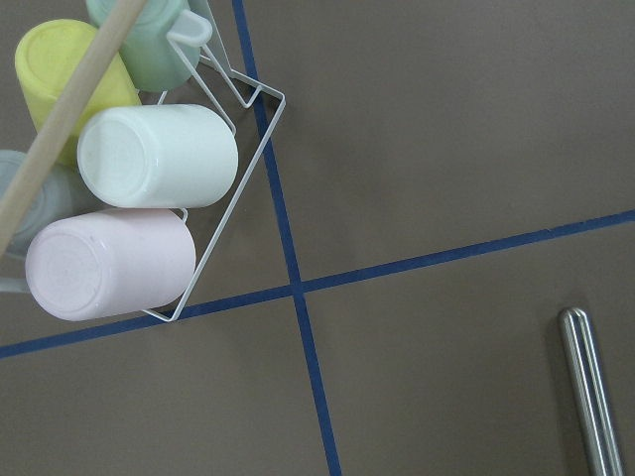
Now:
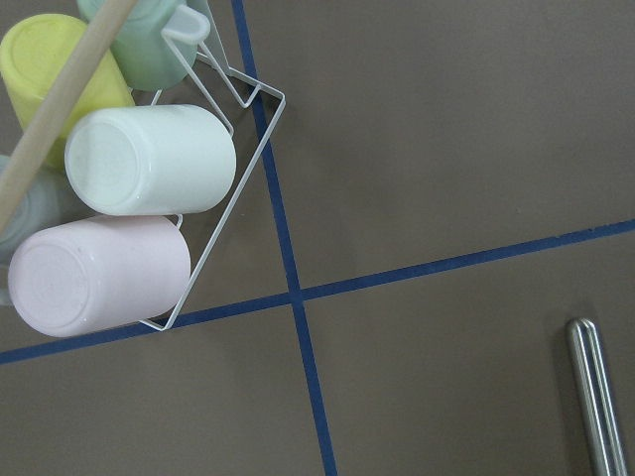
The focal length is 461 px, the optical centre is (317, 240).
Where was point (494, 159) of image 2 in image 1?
[487, 154]
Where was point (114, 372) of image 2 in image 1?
[123, 362]
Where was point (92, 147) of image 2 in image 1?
[103, 143]
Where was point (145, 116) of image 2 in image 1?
[152, 114]
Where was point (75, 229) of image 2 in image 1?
[88, 220]
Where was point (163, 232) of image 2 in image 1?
[169, 225]
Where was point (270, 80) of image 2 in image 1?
[270, 81]
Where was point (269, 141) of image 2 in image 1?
[270, 140]
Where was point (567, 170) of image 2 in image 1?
[558, 164]
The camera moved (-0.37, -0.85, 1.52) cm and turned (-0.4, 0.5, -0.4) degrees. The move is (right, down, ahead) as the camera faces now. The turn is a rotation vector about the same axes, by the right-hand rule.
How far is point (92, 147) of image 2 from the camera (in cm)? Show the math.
Match in image 1: (103, 143)
Lens distortion: small
Corrected for the turn = (103, 143) rotated by (0.4, -0.5, 0.4) degrees = (98, 138)
Parallax in y = 138 - 147 = -9 px, too small to triangulate
Depth ~ 24.7 cm
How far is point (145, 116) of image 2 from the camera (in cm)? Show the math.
Match in image 1: (152, 114)
Lens distortion: small
Corrected for the turn = (152, 114) rotated by (0.4, -0.5, 0.4) degrees = (148, 109)
Parallax in y = 109 - 116 = -7 px, too small to triangulate
Depth ~ 25.5 cm
